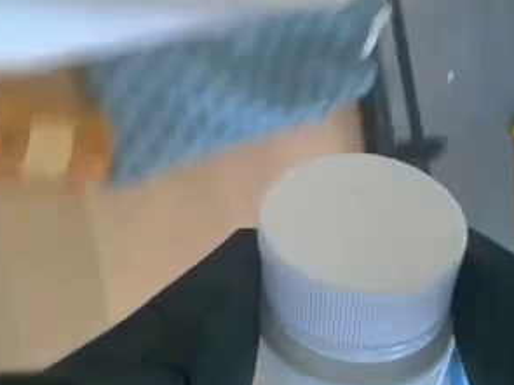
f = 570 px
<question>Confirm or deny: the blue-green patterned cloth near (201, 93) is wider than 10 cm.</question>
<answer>nope</answer>
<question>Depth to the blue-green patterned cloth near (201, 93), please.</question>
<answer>32.5 cm or so.</answer>
